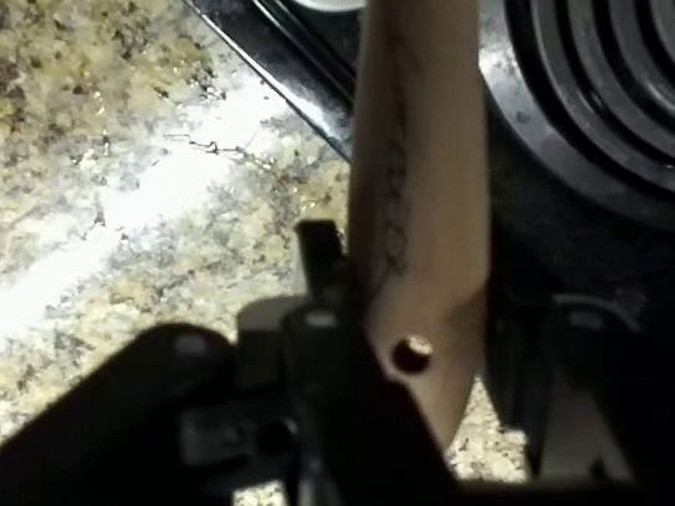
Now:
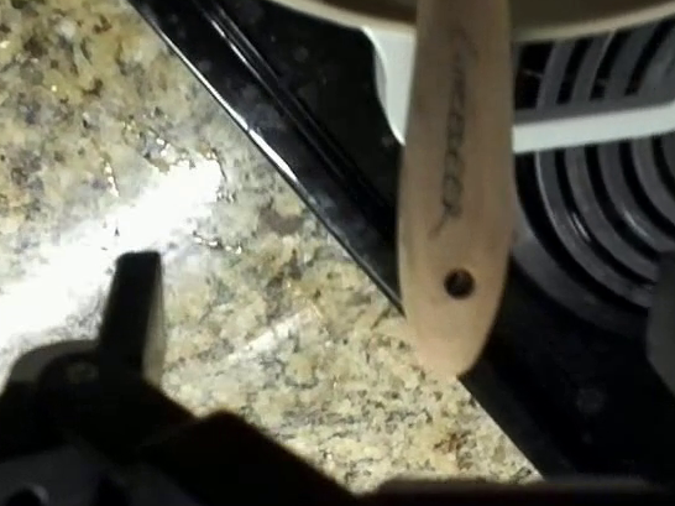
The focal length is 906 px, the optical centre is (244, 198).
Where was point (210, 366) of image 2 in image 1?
[222, 278]
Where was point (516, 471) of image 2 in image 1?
hidden
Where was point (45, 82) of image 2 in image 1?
out of view
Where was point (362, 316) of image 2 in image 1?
hidden
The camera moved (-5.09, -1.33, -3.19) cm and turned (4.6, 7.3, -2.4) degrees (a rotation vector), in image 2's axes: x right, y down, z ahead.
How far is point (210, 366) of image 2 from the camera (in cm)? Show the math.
Match in image 1: (222, 278)
Lens distortion: small
With the camera's turn undone = (222, 278) rotated by (-4.6, -7.3, 2.4) degrees = (100, 350)
Parallax in x = 100 − 210 = -110 px
Pixels from centre = 100 − 244 = -144 px
Depth = (focal length × move right − pixels from centre × move ahead) / parallax = (906 × (-5.09) − (-144) × (-3.19)) / (-110) = (-4611.54 − 459.36) / (-110) = -5070.9 / (-110) = 46.1 cm
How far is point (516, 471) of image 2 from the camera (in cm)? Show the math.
Match in image 1: hidden, so can't triangulate
Depth by eye ≈ 49.9 cm
